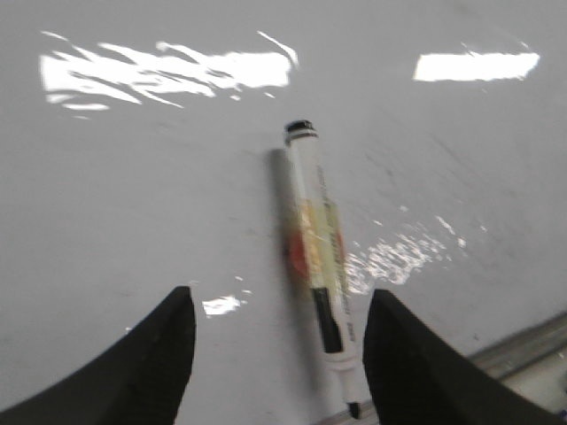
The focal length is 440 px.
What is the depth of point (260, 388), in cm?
19.8
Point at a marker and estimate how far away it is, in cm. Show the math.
Location: (323, 251)
Edges: (308, 273), (343, 266)
Apparent span = √((343 - 308)² + (273 - 266)²) = 36 px
Physical span ≈ 1.6 cm
Depth = focal length · physical span / apparent span = 440 · 1.6 / 36 = 19.6 cm
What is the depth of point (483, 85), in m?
0.30
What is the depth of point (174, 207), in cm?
19.9
